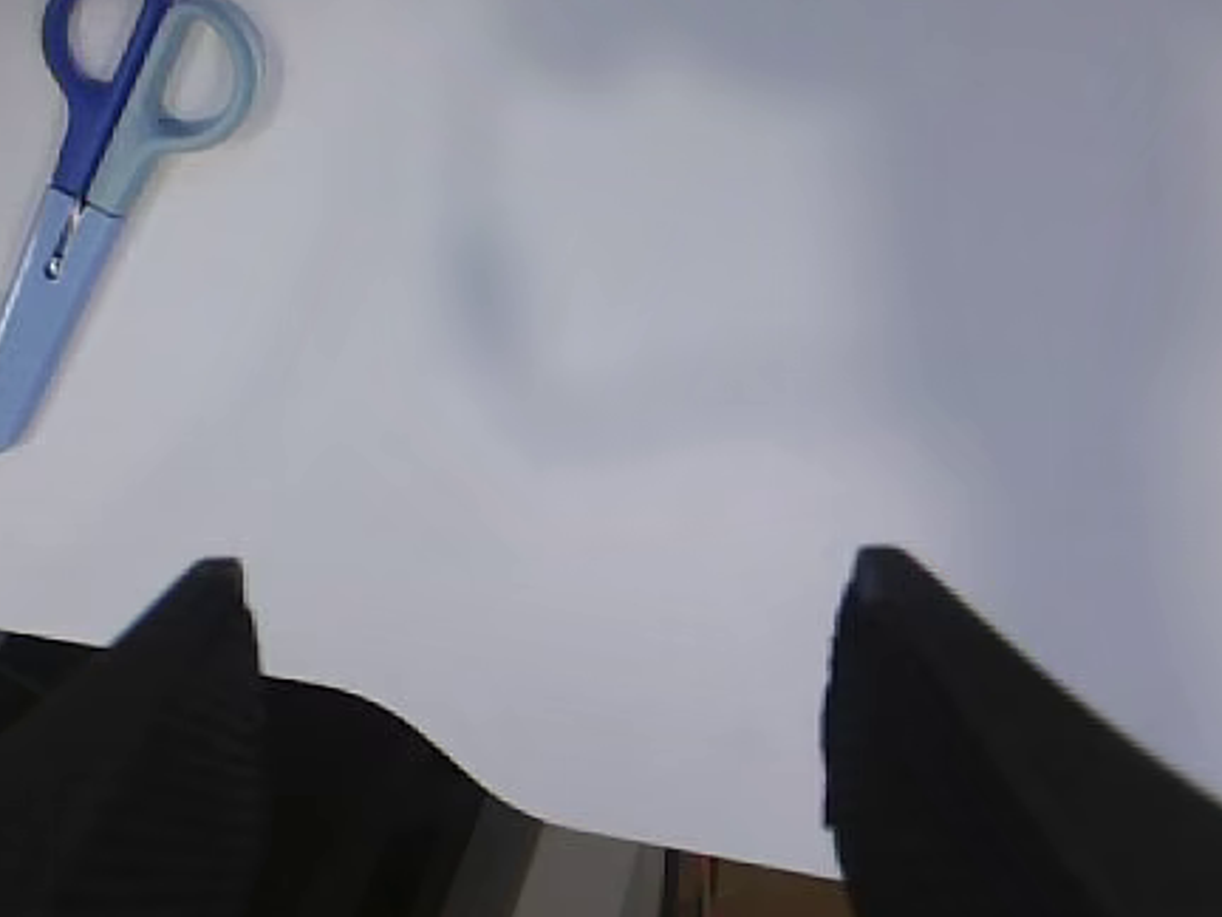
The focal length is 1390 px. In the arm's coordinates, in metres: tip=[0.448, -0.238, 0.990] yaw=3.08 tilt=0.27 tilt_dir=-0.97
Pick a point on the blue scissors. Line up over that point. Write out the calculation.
Blue scissors: at (120, 125)
Spot straight below the gripper: (665, 231)
Error right in the picture ≈ -0.125 m
Error up in the picture ≈ 0.022 m
Picture right, in the arm's axes = (cos(yaw), sin(yaw)) = (cos(3.08), sin(3.08)) = (-0.998, 0.062)
Picture up, in the arm's axes = (-sin(yaw), cos(yaw)) = (-0.062, -0.998)
Move = error right × picture right + error up × picture up = -0.125 × (-0.998, 0.062) + 0.022 × (-0.062, -0.998) = (0.123, -0.030) m
Goal = tip + move = (0.448, -0.238) + (0.123, -0.030) = (0.571, -0.268) m
Distance to move = √(0.123² + (-0.030)²) = 0.127 m
Lined up before the move (within 0.02 m)? 0.127 ≥ 0.02, so no
